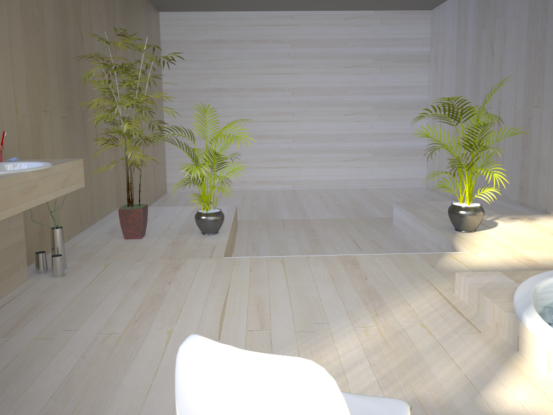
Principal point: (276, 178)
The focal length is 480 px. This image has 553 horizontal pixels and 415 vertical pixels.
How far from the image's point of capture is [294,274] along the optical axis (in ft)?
10.2

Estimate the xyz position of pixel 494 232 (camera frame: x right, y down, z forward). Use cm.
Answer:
(188, 46, 413)

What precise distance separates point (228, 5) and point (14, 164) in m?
5.58

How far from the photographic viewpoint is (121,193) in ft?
18.4

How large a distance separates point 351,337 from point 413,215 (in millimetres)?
2887

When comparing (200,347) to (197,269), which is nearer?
(200,347)

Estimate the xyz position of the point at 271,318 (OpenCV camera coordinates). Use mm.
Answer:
(-26, 711, 2443)

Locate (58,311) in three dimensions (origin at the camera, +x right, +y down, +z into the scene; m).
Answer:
(-1.17, 0.71, 2.56)

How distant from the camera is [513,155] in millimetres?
5529

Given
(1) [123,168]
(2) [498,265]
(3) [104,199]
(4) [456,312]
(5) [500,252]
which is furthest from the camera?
(1) [123,168]

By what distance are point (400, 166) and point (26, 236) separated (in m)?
6.44

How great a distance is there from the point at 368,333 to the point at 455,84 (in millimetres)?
5770

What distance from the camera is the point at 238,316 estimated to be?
2.46 m

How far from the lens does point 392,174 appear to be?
27.6 ft

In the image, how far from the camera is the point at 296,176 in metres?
8.36

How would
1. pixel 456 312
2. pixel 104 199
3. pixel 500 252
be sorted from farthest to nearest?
1. pixel 104 199
2. pixel 500 252
3. pixel 456 312

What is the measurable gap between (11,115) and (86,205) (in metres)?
1.48

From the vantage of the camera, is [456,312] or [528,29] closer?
[456,312]

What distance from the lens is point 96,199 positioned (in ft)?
15.6

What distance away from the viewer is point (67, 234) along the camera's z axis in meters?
4.03

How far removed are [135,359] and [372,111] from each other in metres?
6.90

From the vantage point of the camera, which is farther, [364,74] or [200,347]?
[364,74]

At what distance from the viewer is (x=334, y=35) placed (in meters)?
8.07
